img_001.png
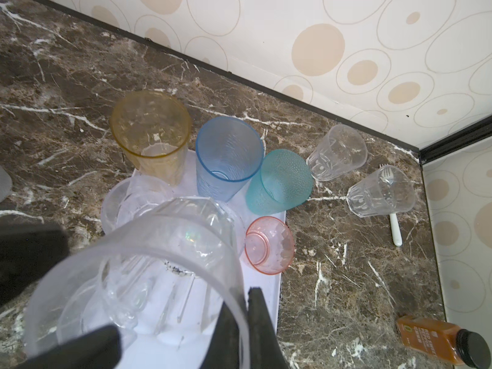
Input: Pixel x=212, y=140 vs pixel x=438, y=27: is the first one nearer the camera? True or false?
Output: true
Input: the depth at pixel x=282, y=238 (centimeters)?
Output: 30.9 centimeters
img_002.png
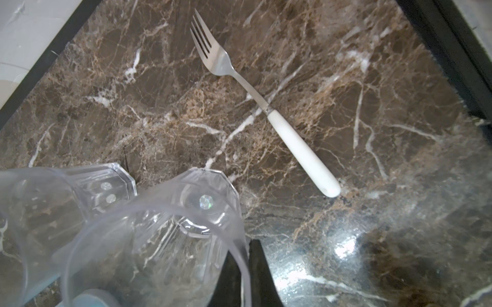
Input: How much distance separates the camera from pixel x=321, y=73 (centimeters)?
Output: 13.8 centimeters
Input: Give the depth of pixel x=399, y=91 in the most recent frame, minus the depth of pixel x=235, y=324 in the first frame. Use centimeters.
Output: 5.9 centimeters
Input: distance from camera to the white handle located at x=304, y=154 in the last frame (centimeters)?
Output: 13.7 centimeters
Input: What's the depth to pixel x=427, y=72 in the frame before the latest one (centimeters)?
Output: 42.2 centimeters
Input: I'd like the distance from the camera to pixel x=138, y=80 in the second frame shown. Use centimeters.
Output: 16.6 centimeters
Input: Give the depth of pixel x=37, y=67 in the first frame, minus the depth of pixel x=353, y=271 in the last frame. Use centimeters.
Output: 20.3 centimeters
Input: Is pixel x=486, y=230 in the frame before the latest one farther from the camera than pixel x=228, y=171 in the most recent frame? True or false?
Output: true
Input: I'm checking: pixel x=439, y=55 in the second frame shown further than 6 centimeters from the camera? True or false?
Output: true
